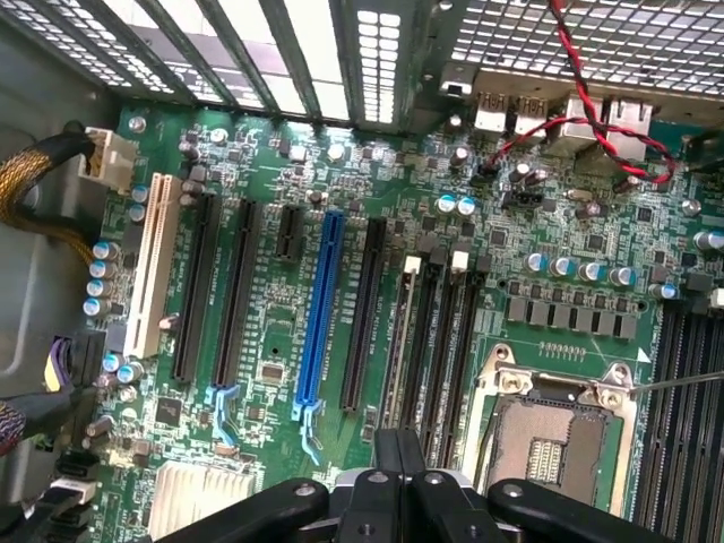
At what distance from the camera does point (75,304) appear? -> 21.5cm
Depth of point (114,149) from the viewer? -> 20.2cm
When you look at this picture and think about how far things are from the camera, which would you say is nearer, point (456,134) or point (352,67)? -> point (352,67)
Tell me: point (493,300) or point (376,491), which is nearer the camera? -> point (376,491)
More than 11cm between the camera and point (52,77)? Return a boolean. -> true
Estimate, in the real 3D scene, the distance from point (52,77) to point (114,149). -> 3.6cm
What's the 3D distance point (456,134) to point (493,300)? -> 8.2cm
